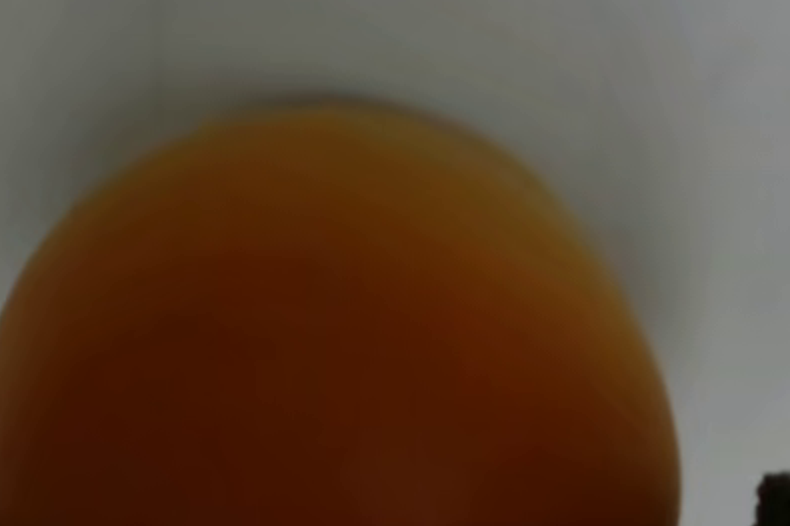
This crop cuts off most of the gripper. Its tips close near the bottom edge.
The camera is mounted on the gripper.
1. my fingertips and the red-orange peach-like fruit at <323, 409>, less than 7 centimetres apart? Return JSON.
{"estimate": true}
